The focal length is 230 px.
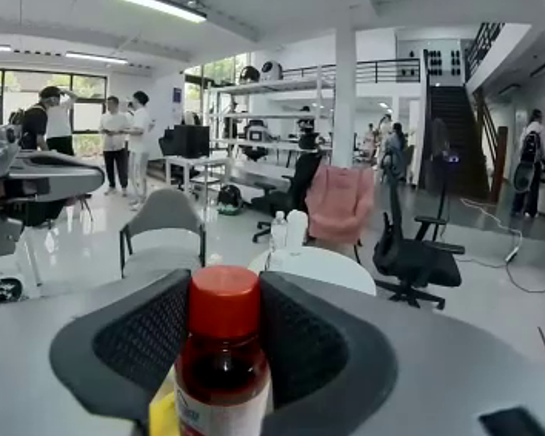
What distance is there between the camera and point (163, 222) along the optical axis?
1479mm

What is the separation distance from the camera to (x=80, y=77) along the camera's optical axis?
12.685ft

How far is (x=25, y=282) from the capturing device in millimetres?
1343

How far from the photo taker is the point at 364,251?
258.8 cm

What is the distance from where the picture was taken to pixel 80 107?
419.1 centimetres

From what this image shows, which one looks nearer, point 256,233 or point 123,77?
point 256,233

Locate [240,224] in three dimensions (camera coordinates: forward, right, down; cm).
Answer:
(303.8, -40.2, 8.6)

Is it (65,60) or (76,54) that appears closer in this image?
(76,54)

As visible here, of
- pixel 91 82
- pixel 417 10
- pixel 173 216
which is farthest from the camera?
pixel 91 82

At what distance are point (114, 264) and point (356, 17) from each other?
156.76 inches

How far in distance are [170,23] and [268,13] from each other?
5.234 feet

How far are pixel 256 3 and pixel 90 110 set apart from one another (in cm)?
507.5

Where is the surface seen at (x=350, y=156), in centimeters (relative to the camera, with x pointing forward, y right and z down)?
(300.7, 104.3, -77.2)

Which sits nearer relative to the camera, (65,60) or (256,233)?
(256,233)

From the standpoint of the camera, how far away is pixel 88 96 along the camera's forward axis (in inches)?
165.75

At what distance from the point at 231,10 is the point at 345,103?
203.0 cm

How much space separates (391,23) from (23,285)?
4651 millimetres

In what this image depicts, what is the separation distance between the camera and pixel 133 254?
1.317 meters

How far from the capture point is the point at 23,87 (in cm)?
296.4

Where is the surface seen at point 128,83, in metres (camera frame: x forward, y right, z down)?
(4.449, -3.566, -3.262)

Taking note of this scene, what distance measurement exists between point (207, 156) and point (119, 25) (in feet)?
8.798

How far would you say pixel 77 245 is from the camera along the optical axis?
6.716ft

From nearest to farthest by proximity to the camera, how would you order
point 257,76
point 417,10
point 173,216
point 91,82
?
point 173,216, point 417,10, point 257,76, point 91,82
